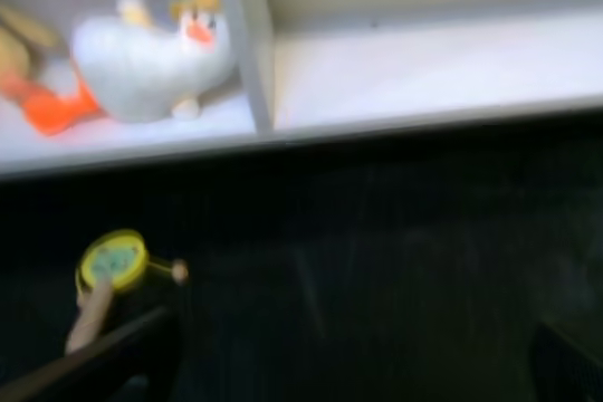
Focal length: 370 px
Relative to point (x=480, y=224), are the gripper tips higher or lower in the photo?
Lower

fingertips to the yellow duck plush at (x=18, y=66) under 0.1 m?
No

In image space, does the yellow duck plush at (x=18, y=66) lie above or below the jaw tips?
Above

